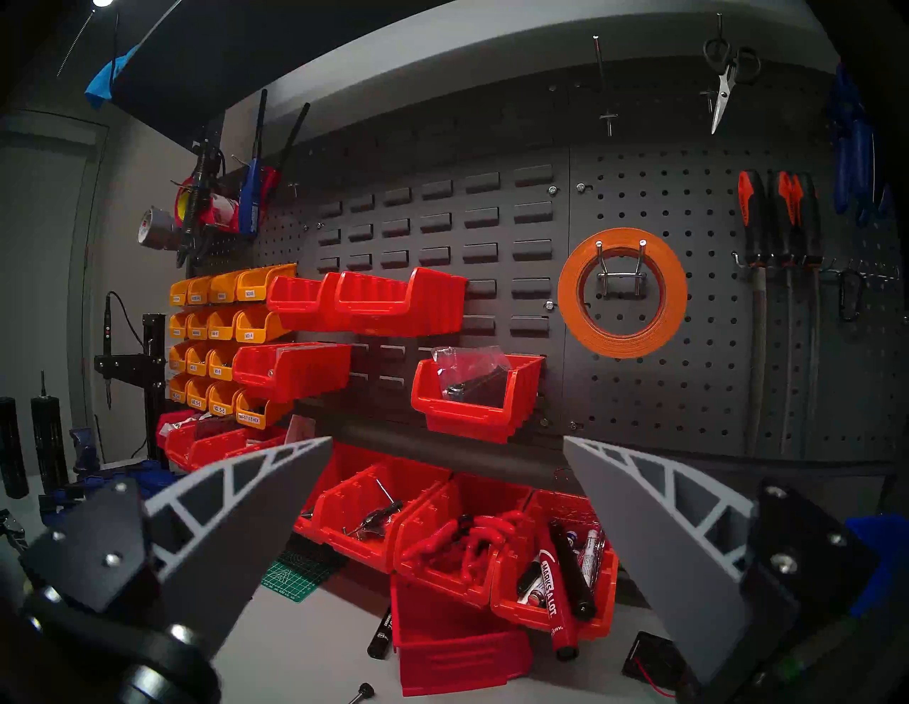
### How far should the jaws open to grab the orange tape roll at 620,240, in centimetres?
11.1 cm wide.

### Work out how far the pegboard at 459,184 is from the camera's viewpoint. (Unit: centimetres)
Roughly 49.6 cm from the viewpoint.

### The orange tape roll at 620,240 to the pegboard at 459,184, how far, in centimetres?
Estimated: 28.3 cm.

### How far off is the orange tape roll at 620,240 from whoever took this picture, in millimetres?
Roughly 296 mm from the viewpoint.

